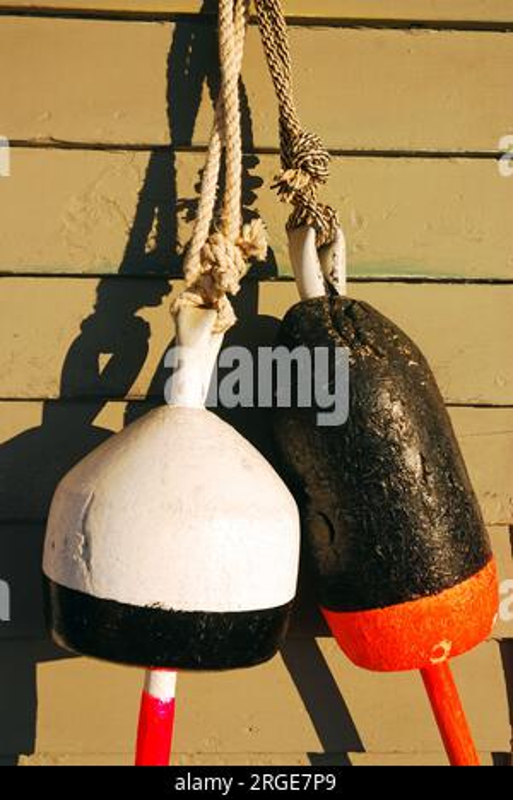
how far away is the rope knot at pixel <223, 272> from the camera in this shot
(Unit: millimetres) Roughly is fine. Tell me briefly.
Close to 910 millimetres.
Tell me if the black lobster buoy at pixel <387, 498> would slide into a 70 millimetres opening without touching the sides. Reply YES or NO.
NO.
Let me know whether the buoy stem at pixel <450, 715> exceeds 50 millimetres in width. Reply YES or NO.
NO.
